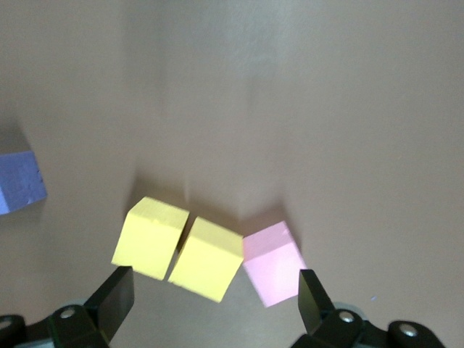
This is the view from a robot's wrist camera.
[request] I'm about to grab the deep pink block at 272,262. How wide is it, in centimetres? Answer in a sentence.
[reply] Edge to edge, the deep pink block at 272,262 spans 6.1 cm.
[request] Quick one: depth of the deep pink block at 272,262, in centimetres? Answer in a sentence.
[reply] From the lens, the deep pink block at 272,262 is about 30.3 cm away.
